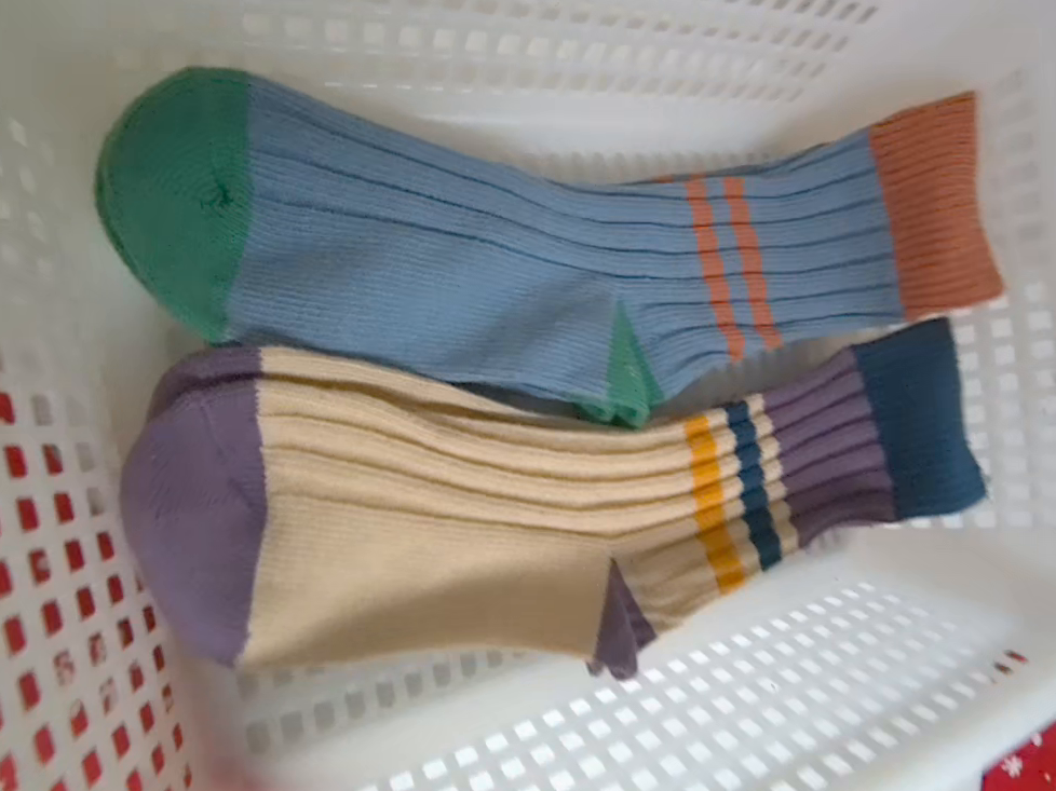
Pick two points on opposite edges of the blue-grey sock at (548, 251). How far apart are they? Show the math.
Physical size ≈ 28.5 cm
Edges: (107, 236), (998, 268)
Size in pixels = √((998 - 107)² + (268 - 236)²) = 892 px
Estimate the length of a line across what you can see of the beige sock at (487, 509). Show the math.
Physical size ≈ 29.4 cm
Edges: (124, 523), (985, 490)
Size in pixels = √((985 - 124)² + (523 - 490)²) = 862 px
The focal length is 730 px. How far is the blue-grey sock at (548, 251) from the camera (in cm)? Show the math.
Distance = focal length × physical size / size in pixels = 730 × 28.5 / 892 = 23.3 cm
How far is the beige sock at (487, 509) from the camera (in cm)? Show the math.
Distance = focal length × physical size / size in pixels = 730 × 29.4 / 862 = 24.9 cm
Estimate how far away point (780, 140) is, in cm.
31.8
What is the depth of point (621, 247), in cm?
26.2
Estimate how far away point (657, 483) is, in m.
0.266
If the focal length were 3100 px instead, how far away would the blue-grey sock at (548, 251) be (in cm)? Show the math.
Distance = focal length × physical size / size in pixels = 3100 × 28.5 / 892 = 99.0 cm
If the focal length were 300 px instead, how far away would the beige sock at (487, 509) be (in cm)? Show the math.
Distance = focal length × physical size / size in pixels = 300 × 29.4 / 862 = 10.2 cm
